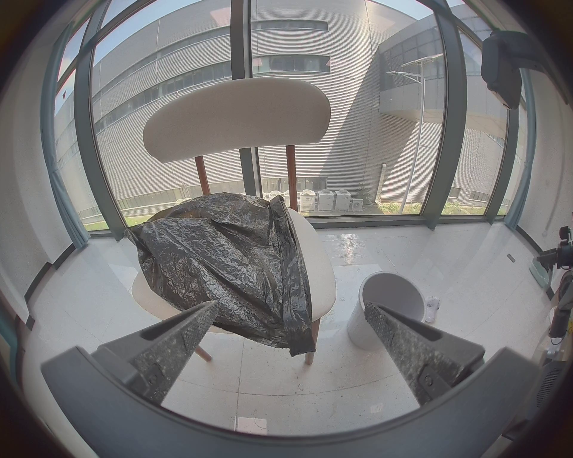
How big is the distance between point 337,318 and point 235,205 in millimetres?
593

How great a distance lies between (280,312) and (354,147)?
106.4 cm

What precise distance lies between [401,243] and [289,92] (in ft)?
3.729

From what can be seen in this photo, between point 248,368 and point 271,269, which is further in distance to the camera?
point 248,368

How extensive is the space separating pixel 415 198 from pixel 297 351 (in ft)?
4.879

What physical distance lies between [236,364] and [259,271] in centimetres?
49.8

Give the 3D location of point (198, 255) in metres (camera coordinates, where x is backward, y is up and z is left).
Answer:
(-0.201, -0.039, 0.125)

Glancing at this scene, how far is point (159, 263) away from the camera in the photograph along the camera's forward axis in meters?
0.183

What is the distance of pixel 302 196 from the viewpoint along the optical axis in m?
1.078

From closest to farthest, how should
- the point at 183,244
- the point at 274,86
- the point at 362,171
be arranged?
1. the point at 183,244
2. the point at 274,86
3. the point at 362,171

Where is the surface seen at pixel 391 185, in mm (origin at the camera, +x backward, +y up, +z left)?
(-1024, 336, -804)

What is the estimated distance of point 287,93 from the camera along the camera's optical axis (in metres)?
0.277

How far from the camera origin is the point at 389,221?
3.603 ft

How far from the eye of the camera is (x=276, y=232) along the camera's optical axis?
0.334 metres

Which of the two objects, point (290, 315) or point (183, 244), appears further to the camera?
point (183, 244)

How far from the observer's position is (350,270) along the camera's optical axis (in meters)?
0.793

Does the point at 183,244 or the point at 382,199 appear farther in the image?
the point at 382,199

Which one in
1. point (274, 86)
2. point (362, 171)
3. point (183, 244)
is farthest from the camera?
point (362, 171)

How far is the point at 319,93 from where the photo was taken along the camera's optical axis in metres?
0.276

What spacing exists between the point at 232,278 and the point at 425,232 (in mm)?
1519

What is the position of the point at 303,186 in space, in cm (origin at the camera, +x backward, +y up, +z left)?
(-103.9, 29.0, -11.5)

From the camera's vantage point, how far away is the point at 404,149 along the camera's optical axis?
87.7 centimetres

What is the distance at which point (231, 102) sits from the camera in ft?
0.934
